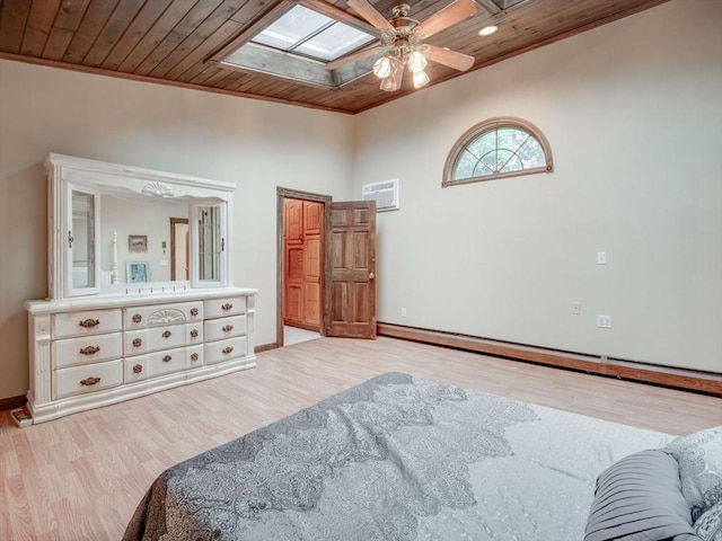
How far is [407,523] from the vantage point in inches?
36.5

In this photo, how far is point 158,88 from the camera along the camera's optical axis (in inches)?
152

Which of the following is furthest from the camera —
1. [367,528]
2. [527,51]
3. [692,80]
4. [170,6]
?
[527,51]

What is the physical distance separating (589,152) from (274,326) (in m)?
4.08

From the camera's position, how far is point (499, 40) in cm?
379

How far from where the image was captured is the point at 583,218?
383cm

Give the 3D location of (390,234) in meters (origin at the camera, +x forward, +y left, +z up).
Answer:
(5.47, -0.43, 0.52)

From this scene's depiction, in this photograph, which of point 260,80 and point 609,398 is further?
point 260,80

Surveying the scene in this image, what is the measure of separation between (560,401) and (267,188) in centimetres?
392

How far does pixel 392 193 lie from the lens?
539 cm

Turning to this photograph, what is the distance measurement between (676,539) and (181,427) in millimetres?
2787

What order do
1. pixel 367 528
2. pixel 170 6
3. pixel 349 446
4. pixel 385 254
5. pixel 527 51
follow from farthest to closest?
pixel 385 254, pixel 527 51, pixel 170 6, pixel 349 446, pixel 367 528

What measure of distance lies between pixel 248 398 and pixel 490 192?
3.44 m

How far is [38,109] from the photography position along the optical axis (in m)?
3.19

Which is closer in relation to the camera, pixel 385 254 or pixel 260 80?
pixel 260 80

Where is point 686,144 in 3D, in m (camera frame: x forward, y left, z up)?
(3.30, -2.85, 1.10)

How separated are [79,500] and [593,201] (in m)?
4.57

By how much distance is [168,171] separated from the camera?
3961 millimetres

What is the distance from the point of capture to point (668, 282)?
339cm

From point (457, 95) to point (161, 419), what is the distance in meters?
4.64

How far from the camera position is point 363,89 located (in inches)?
190

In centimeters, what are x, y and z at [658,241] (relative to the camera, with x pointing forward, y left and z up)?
(343, -271, 26)

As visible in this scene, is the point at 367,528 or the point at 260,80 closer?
the point at 367,528
